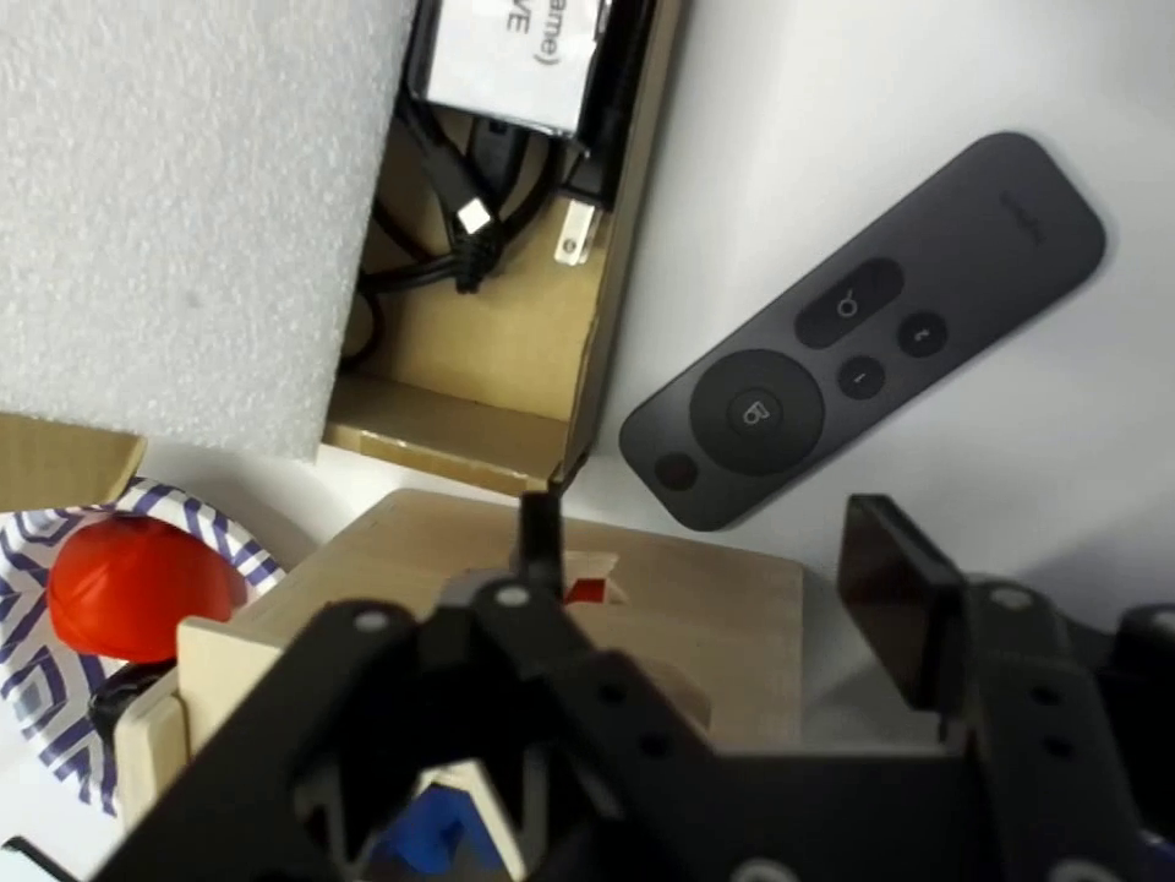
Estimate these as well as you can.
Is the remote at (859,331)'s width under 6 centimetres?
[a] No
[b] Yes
[b] Yes
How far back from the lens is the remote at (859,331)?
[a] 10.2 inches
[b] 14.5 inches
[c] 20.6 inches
[a] 10.2 inches
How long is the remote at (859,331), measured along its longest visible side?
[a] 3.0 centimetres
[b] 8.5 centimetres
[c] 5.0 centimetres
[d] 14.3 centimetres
[d] 14.3 centimetres
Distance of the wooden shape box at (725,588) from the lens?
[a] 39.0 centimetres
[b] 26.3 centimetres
[b] 26.3 centimetres
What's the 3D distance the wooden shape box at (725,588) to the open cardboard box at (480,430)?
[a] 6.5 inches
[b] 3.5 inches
[b] 3.5 inches
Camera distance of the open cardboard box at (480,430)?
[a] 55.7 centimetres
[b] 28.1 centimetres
[b] 28.1 centimetres
